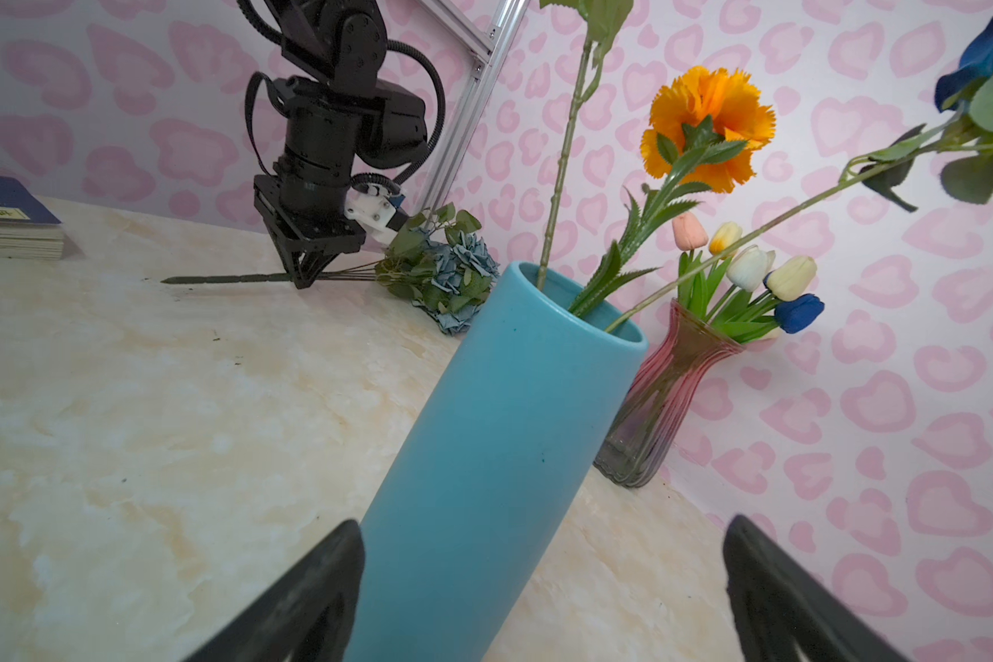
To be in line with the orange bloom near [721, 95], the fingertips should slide 11 centimetres right.
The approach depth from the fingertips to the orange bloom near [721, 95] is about 20 centimetres.
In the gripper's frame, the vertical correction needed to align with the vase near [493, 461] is 3 centimetres down.
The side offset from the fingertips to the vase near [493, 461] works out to 2 centimetres left.
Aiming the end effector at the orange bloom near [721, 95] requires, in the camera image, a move up.
